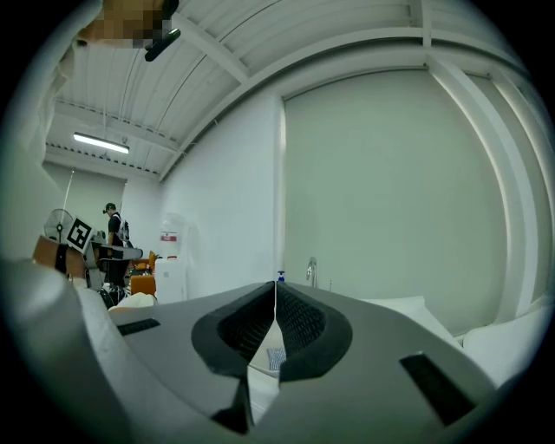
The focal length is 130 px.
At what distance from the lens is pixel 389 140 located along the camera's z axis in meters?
0.590

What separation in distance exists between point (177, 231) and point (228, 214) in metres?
0.839

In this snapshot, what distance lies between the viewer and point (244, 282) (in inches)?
33.99

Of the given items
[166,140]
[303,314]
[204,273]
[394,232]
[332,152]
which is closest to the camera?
[303,314]

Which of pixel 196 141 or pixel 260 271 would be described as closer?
pixel 260 271

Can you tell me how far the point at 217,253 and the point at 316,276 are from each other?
84.1cm

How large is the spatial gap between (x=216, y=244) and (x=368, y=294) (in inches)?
46.27

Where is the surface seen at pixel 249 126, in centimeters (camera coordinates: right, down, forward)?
(-27.4, -91.2, 110.3)

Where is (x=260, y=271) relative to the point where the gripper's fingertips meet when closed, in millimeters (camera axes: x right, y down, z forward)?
(-101, 278, 690)

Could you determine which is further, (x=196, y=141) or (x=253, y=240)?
(x=196, y=141)

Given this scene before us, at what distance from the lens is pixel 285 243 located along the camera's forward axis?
88.1 centimetres

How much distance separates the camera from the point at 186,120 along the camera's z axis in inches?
61.34

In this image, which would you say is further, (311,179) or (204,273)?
(204,273)

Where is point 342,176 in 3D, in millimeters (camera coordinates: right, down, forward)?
(403, -267, 738)

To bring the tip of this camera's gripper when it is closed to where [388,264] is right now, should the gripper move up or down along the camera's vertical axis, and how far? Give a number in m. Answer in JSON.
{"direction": "down", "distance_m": 0.174}

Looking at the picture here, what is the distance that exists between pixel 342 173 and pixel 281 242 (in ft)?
1.922

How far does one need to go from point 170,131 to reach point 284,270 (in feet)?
9.490

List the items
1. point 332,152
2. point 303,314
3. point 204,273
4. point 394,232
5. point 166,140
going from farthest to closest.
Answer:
point 166,140 > point 204,273 > point 332,152 > point 394,232 > point 303,314

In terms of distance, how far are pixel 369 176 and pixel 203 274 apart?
5.312ft

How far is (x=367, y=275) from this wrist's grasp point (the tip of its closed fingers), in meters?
0.721

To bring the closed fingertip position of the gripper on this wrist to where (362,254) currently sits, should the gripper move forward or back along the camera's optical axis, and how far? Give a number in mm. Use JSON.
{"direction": "forward", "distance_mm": 515}

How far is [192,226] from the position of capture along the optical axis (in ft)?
4.667

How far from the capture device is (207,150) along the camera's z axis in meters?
1.534

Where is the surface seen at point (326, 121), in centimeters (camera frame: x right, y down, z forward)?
(37.9, -75.9, 84.1)

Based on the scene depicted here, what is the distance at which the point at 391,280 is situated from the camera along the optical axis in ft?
1.666

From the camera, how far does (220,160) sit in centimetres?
127.3

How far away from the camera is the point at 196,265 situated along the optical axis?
1281 mm
